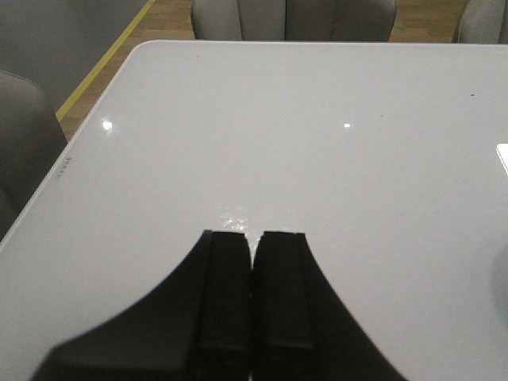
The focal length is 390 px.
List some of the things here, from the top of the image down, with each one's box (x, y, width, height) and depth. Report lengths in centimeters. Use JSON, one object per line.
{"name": "gray chair", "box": [191, 0, 205, 41], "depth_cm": 95.0}
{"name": "gray chair", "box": [0, 71, 67, 169], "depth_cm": 68.7}

